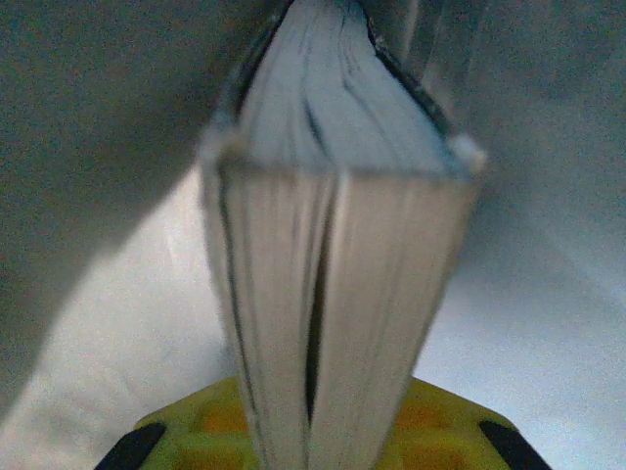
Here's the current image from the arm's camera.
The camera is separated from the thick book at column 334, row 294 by 0.047 m.
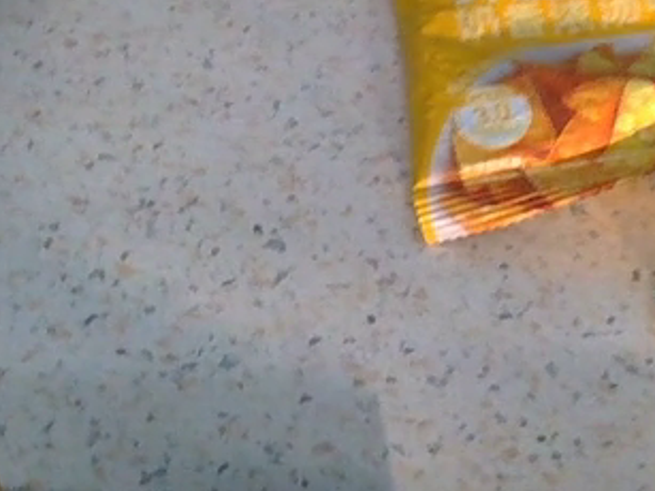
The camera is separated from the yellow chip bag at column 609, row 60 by 0.225 m.
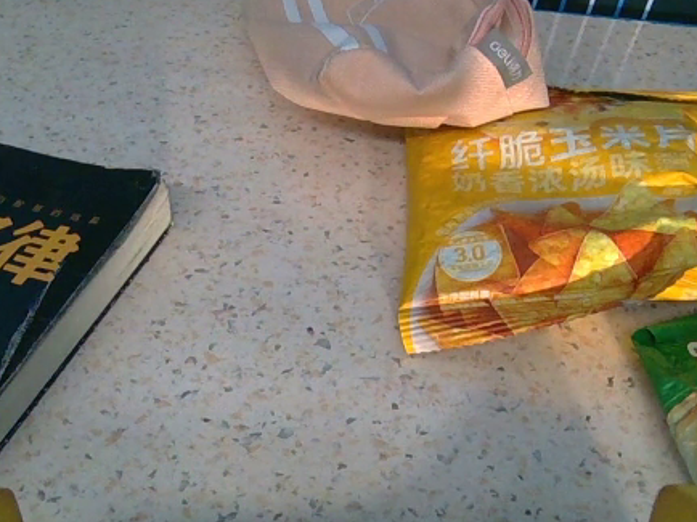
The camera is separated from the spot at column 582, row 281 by 0.204 m.
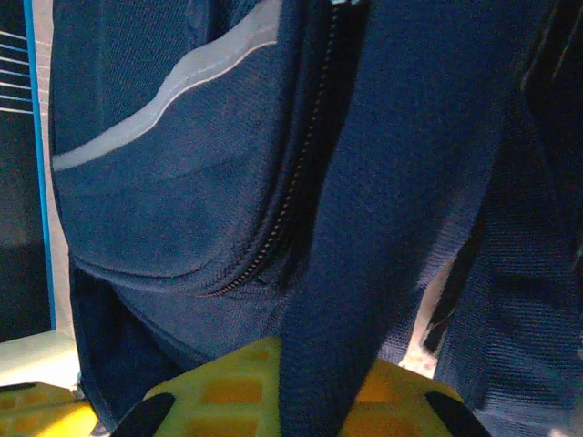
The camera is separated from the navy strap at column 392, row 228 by 0.054 m.
